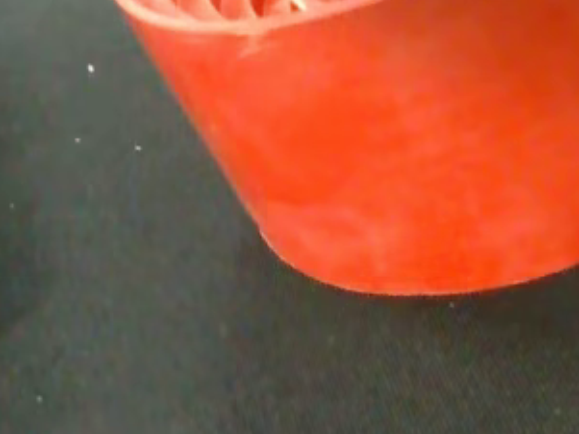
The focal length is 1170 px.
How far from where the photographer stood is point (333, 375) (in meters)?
0.169

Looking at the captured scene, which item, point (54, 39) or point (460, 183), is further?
point (54, 39)

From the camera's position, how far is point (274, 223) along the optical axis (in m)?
0.181

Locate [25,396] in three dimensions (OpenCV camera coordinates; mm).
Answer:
(-43, 30, 196)

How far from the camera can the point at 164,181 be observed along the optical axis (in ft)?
0.738

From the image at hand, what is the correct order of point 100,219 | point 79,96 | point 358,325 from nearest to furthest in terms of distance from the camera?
point 358,325 → point 100,219 → point 79,96

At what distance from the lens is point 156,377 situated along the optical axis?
186 millimetres

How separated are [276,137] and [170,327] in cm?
4.8

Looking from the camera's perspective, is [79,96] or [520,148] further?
[79,96]

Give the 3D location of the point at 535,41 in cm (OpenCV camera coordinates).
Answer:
(2.9, -2.1, 14.1)

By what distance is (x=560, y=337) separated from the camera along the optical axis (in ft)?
0.512

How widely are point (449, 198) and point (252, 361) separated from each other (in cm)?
4.3

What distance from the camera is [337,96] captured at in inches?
5.83

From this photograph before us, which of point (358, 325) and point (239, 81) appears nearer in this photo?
point (239, 81)

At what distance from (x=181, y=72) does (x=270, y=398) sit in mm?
48

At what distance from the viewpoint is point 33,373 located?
0.199 meters

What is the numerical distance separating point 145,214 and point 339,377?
0.066 m

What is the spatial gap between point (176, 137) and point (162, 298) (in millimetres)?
46

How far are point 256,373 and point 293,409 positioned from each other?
11 mm

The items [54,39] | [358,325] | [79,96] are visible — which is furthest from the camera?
[54,39]

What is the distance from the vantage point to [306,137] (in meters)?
0.156

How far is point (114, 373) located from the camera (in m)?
0.191

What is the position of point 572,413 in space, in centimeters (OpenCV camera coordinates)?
(3.6, 2.5, 14.6)
